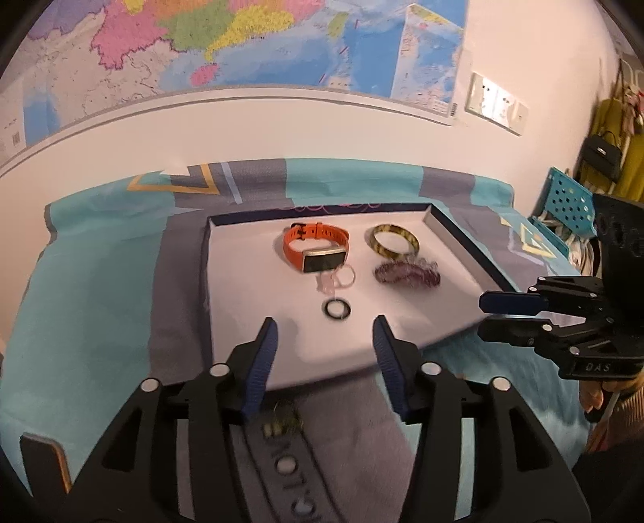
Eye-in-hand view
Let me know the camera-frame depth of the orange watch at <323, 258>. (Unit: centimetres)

22.8 centimetres

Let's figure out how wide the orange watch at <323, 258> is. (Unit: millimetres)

61 millimetres

